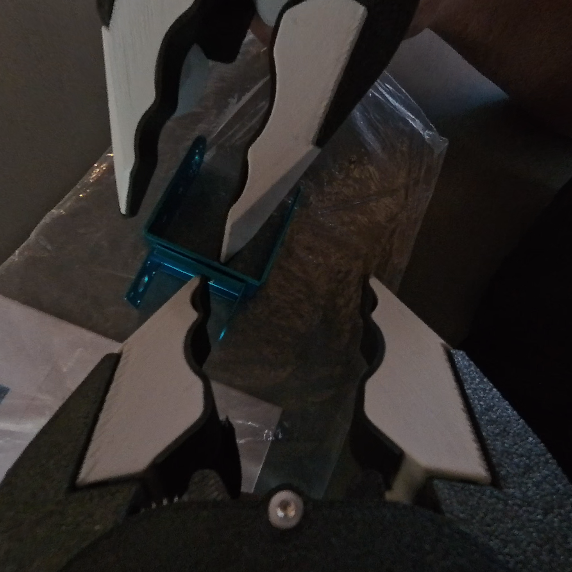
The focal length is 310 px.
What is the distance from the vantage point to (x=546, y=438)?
0.463 ft

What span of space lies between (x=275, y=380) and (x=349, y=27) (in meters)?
0.14

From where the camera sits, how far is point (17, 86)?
165 millimetres

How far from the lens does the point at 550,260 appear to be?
0.18m

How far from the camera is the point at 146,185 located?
0.14 m

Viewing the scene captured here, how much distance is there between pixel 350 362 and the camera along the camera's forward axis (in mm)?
170

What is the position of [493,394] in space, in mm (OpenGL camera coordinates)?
(51, -27, -74)

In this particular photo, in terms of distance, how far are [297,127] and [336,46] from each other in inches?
1.01

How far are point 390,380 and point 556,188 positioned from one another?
0.934ft

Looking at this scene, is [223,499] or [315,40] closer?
[223,499]

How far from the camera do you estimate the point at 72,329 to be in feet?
0.46

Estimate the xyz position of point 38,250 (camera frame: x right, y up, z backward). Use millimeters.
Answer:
(-112, 15, -146)

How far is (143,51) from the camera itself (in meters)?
0.11

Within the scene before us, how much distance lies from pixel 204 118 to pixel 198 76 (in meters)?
0.04

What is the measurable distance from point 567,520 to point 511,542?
0.47 inches

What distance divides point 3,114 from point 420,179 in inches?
9.36

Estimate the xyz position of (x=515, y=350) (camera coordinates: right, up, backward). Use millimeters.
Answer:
(128, -37, -171)

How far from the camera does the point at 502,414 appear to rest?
0.07 meters

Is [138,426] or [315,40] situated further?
[315,40]

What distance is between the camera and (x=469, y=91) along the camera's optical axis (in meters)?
0.26
